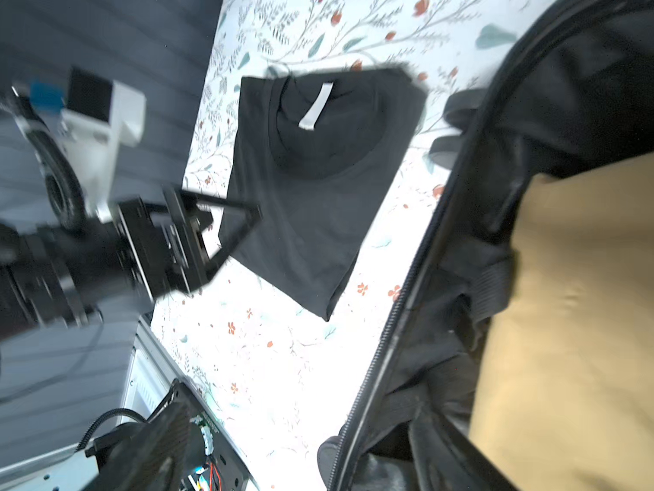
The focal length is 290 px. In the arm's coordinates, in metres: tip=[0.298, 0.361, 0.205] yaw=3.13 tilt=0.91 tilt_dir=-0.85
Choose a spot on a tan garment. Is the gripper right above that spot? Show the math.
Tan garment: pixel (602, 420)
Spot straight below the gripper: (412, 366)
Offset right in the image ≈ 0.080 m
Offset up in the image ≈ -0.017 m
Image right, in the arm's axes = (cos(yaw), sin(yaw)) = (cos(3.13), sin(3.13)) = (-1.000, 0.012)
Image up, in the arm's axes = (-sin(yaw), cos(yaw)) = (-0.012, -1.000)
Move = offset right × image right + offset up × image up = 0.080 × (-1.000, 0.012) + (-0.017) × (-0.012, -1.000) = (-0.080, 0.018) m
Goal = tip + move = (0.298, 0.361) + (-0.080, 0.018) = (0.218, 0.379) m
Length of the move = √((-0.080)² + 0.018²) = 0.082 m
Lined up (within 0.02 m)? 0.082 ≥ 0.02, so no
